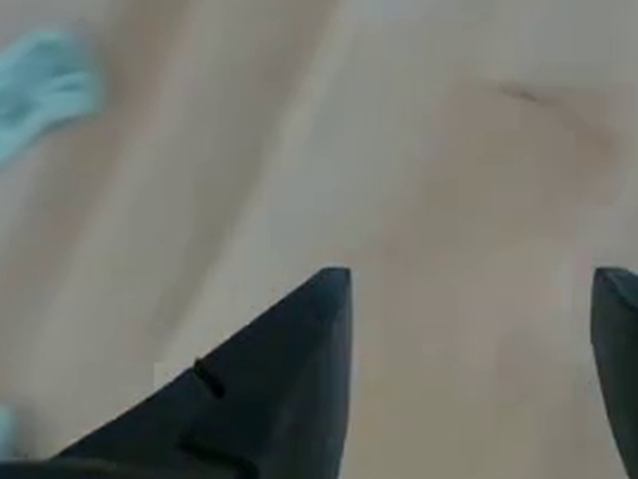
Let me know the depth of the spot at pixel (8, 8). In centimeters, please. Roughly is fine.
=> 26 cm from the camera.
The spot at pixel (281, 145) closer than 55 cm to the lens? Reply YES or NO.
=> YES
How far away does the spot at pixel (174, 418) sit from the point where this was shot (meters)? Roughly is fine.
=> 0.07 m from the camera.
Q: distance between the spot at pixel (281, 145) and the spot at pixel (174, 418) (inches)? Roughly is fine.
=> Best guess: 6 in.
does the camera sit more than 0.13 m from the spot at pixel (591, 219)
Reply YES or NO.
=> YES
